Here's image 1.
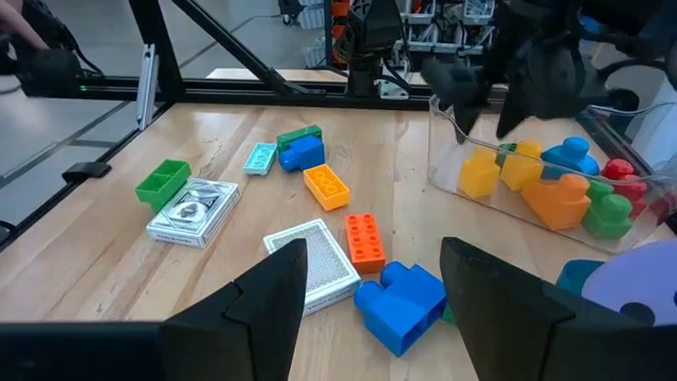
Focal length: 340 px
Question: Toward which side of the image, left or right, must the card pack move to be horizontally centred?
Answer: Right

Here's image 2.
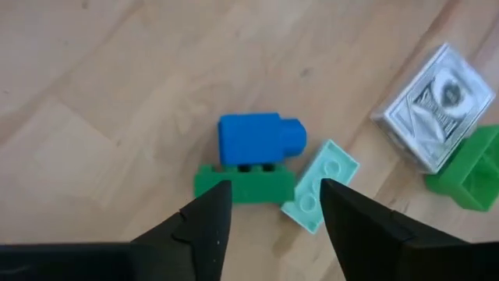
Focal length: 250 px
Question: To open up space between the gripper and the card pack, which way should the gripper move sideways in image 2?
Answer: Left

